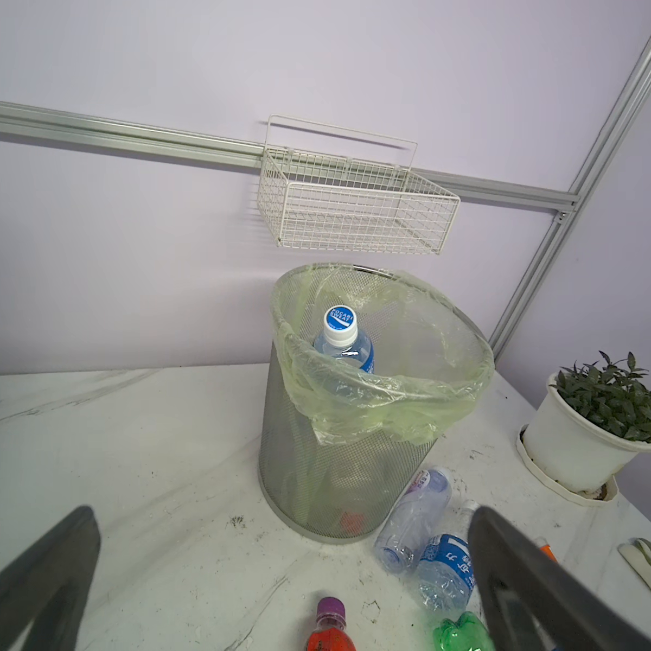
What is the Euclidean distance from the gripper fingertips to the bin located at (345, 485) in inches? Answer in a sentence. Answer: Measured at the fingertips, my distance to the bin located at (345, 485) is 14.0 inches.
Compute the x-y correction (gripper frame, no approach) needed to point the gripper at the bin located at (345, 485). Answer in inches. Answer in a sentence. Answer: To line the gripper up with the bin located at (345, 485) in its own frame, it should move 2.8 inches to the right and 10.2 inches down.
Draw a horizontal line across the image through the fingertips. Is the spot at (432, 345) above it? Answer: Yes.
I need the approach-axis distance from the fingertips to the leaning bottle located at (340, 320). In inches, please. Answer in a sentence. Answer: Projected onto the approach axis, the distance from the fingertips to the leaning bottle located at (340, 320) comes to 9.2 inches.
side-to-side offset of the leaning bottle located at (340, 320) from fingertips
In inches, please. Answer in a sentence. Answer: Measured sideways from the fingers, the position of the leaning bottle located at (340, 320) is 2.1 inches to the right.
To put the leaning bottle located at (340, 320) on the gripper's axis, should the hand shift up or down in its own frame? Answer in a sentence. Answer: In the gripper frame, the vertical direction toward the leaning bottle located at (340, 320) is down.
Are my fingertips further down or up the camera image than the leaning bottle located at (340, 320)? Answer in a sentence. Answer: In the camera image, the fingertips appear further down.
